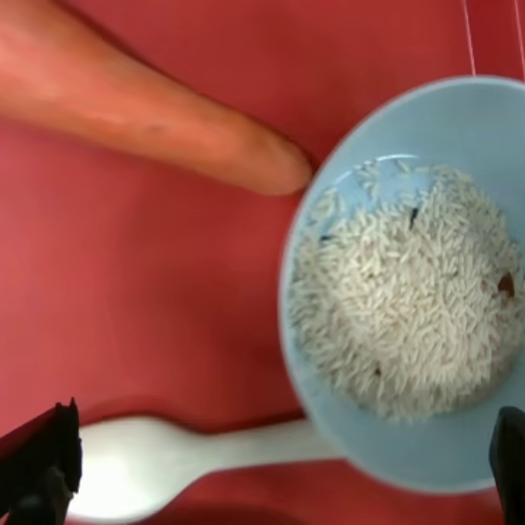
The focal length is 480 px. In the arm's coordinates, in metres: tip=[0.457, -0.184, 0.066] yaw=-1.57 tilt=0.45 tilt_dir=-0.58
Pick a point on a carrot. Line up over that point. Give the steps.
Carrot: at (8, 56)
Spot straight below the gripper: (233, 343)
Error right in the image ~ -0.059 m
Error up in the image ~ 0.081 m
Image right, in the arm's axes = (cos(yaw), sin(yaw)) = (cos(-1.57), sin(-1.57)) = (0.001, -1.000)
Image up, in the arm's axes = (-sin(yaw), cos(yaw)) = (1.000, 0.001)
Move = error right * image right + error up * image up = -0.059 * (0.001, -1.000) + 0.081 * (1.000, 0.001) = (0.081, 0.059) m
Goal = tip + move = (0.457, -0.184) + (0.081, 0.059) = (0.538, -0.125) m
Length of the move = sqrt(0.081**2 + 0.059**2) = 0.100 m
Lined up before moving (within 0.02 m)? 0.100 >= 0.02, so no
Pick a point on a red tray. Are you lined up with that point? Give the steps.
Red tray: at (50, 270)
Spot straight below the gripper: (233, 343)
Error right in the image ~ -0.058 m
Error up in the image ~ 0.026 m
Image right, in the arm's axes = (cos(yaw), sin(yaw)) = (cos(-1.57), sin(-1.57)) = (0.001, -1.000)
Image up, in the arm's axes = (-sin(yaw), cos(yaw)) = (1.000, 0.001)
Move = error right * image right + error up * image up = -0.058 * (0.001, -1.000) + 0.026 * (1.000, 0.001) = (0.026, 0.058) m
Goal = tip + move = (0.457, -0.184) + (0.026, 0.058) = (0.483, -0.126) m
Length of the move = sqrt(0.026**2 + 0.058**2) = 0.064 m
Lined up (within 0.02 m)? 0.064 >= 0.02, so no
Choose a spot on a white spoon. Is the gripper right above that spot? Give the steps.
White spoon: at (145, 454)
Spot straight below the gripper: (233, 343)
Error right in the image ~ -0.031 m
Error up in the image ~ -0.033 m
Image right, in the arm's axes = (cos(yaw), sin(yaw)) = (cos(-1.57), sin(-1.57)) = (0.001, -1.000)
Image up, in the arm's axes = (-sin(yaw), cos(yaw)) = (1.000, 0.001)
Move = error right * image right + error up * image up = -0.031 * (0.001, -1.000) + (-0.033) * (1.000, 0.001) = (-0.033, 0.031) m
Goal = tip + move = (0.457, -0.184) + (-0.033, 0.031) = (0.424, -0.153) m
Length of the move = sqrt((-0.033)**2 + 0.031**2) = 0.045 m
Lined up (within 0.02 m)? 0.045 >= 0.02, so no
